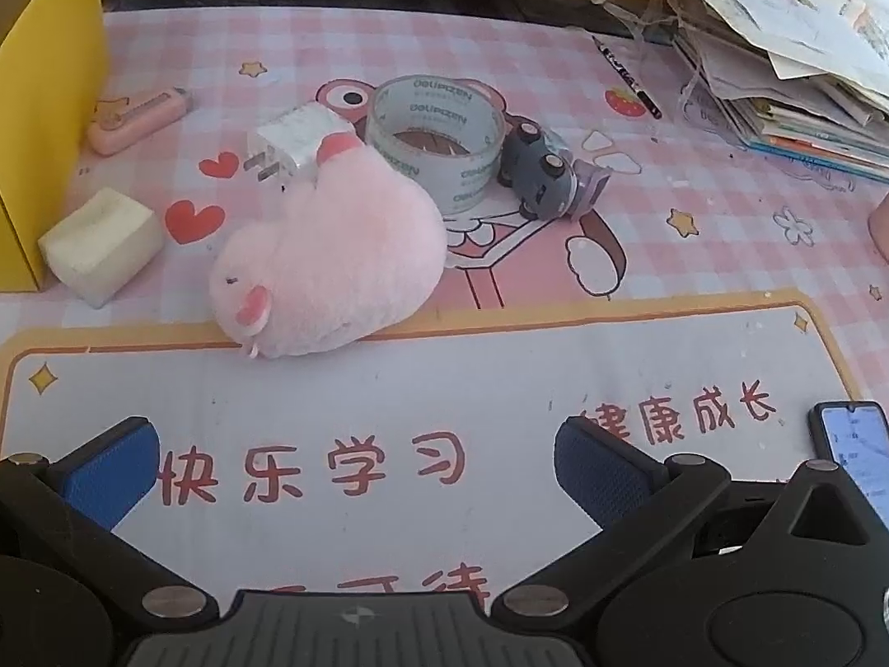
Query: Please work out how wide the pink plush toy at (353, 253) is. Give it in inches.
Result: 2.6 in
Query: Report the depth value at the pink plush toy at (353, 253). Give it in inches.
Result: 10.0 in
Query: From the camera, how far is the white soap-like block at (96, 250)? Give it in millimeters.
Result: 285 mm
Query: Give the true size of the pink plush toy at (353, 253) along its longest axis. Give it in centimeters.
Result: 10.1 cm
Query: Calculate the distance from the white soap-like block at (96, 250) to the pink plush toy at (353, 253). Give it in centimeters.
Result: 13.0 cm
